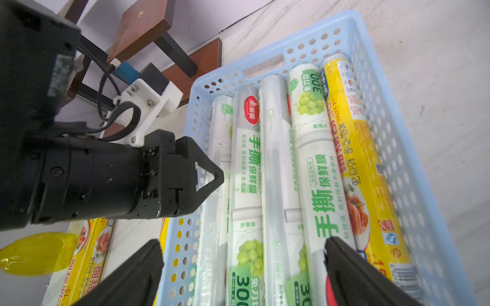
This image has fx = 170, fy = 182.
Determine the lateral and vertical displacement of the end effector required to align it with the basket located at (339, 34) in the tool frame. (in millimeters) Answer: The in-plane displacement from the gripper axis to the basket located at (339, 34) amounts to 125mm right and 114mm up.
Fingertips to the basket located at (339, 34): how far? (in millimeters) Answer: The fingertips are 262mm from the basket located at (339, 34).
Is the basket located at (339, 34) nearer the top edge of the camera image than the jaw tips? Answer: Yes.
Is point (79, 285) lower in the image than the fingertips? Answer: Yes.
